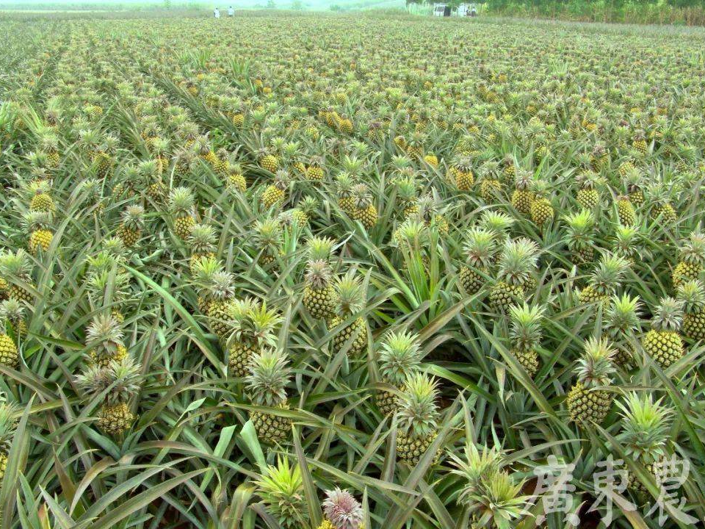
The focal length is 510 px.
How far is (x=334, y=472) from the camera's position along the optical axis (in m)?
1.30

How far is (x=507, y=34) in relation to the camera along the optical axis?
13.8 metres

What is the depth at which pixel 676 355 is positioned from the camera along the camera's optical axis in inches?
67.8

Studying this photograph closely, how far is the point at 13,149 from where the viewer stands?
4394 millimetres

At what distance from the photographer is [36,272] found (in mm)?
2447

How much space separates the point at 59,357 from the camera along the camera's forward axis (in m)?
1.87

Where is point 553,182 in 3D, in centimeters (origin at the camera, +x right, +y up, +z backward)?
(133, 54, -333)

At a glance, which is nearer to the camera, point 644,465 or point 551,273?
point 644,465

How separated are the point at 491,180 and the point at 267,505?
2365 mm

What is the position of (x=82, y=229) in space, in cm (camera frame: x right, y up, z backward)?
(-149, 19, -282)

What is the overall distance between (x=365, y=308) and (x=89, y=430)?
3.29 feet

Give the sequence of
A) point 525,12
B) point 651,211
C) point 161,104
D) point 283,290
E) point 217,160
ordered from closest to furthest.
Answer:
point 283,290 → point 651,211 → point 217,160 → point 161,104 → point 525,12

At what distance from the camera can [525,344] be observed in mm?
1743

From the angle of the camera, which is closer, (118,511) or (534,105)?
(118,511)

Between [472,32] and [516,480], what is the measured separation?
15302 millimetres

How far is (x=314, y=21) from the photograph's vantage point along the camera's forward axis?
68.0ft

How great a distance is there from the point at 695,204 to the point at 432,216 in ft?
5.12

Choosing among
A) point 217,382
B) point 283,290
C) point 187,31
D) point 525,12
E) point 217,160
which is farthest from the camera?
point 525,12

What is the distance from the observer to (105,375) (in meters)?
1.50

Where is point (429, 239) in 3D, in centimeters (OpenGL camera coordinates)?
(37, 12, -244)

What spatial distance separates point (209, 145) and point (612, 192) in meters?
2.68

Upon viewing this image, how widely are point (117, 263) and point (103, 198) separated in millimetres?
1134

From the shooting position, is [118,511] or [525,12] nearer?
[118,511]
